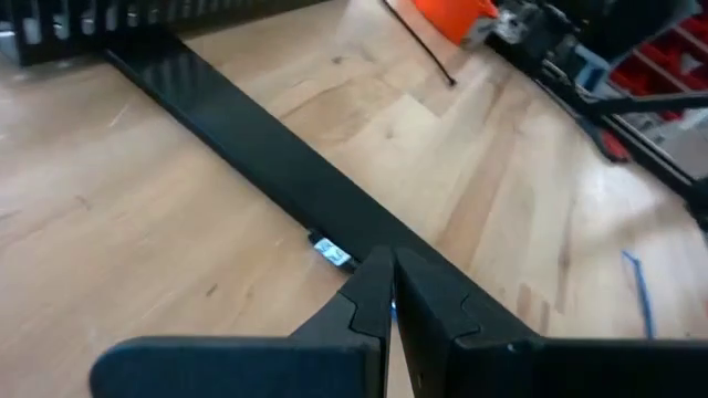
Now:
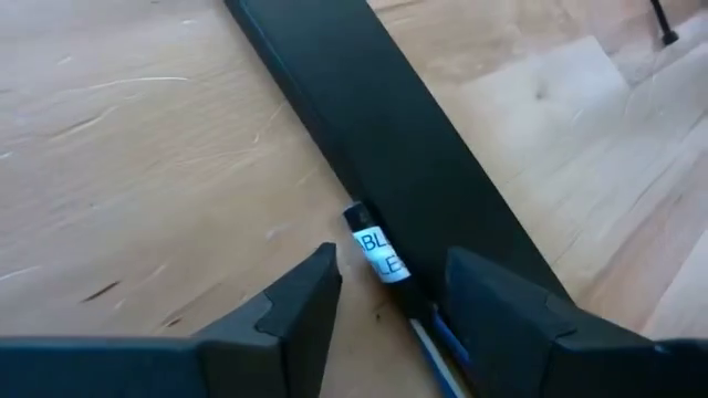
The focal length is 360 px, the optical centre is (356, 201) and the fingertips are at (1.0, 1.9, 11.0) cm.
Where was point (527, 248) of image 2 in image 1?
[406, 232]
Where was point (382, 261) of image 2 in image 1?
[334, 254]
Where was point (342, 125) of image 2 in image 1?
[289, 190]
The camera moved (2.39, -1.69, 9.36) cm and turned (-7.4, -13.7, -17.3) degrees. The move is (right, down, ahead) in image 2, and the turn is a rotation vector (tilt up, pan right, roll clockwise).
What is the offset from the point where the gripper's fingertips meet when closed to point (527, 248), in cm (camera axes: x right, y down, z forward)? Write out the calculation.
In image 1: (406, 232)
Lens distortion: small
Corrected for the turn = (406, 232) rotated by (7.4, 13.7, 17.3) degrees = (491, 214)
Shift in x = 491 - 527 = -36 px
Pixels from centre = 491 - 356 = 135 px
Depth = (focal length * move right - pixels from centre * move ahead) / shift = (360 * 2.39 - 135 * 9.36) / (-36) = (860.4 - 1263.6) / (-36) = -403.2 / (-36) = 11.2 cm
Right of the camera = (x - centre x) * depth / focal length = (527 - 356) * 11.2 / 360 = 5.3 cm
Down from the camera = (y - centre y) * depth / focal length = (248 - 201) * 11.2 / 360 = 1.5 cm
From the fingertips = (right, down, depth) - fingertips = (5.3, 1.5, 11.2) - (1.0, 1.9, 11.0) = (4.3, -0.4, 0.2) cm
Between the fingers? maybe
